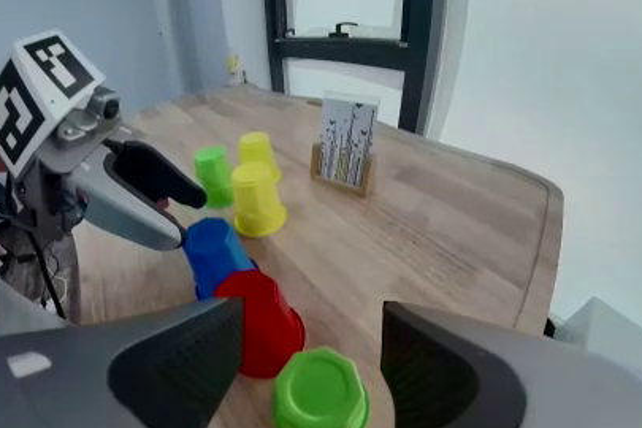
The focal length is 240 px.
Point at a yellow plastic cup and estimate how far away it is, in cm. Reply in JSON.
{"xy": [262, 213], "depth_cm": 29.5}
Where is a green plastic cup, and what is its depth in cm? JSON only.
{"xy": [211, 159], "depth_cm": 32.5}
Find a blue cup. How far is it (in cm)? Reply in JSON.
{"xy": [211, 246], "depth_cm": 19.2}
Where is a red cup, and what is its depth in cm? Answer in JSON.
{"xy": [271, 328], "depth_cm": 15.3}
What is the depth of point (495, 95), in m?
0.640
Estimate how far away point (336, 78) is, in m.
1.112
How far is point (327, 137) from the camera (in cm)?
37.7
